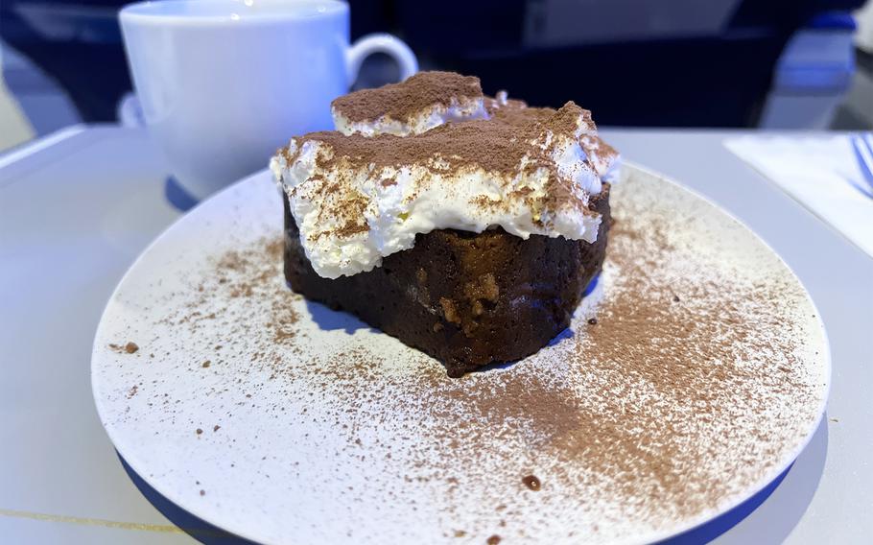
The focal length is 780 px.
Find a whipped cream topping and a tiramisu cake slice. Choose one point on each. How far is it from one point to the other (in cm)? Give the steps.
Whipped cream topping: at (443, 184), depth ≈ 17.3 cm
Tiramisu cake slice: at (449, 217), depth ≈ 17.3 cm
Gap across the image ≈ 0.7 cm
Depth gap = 17.3 − 17.3 = 0.0 cm
Distance = √(gap across the image² + depth gap²) = √(0.7² + 0.0²) = 0.7 cm
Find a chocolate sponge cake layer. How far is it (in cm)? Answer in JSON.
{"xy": [464, 291], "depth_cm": 17.8}
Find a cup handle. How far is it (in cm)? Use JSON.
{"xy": [380, 47], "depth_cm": 27.6}
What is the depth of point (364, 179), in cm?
18.2
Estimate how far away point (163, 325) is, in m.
0.189
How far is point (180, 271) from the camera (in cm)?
21.0
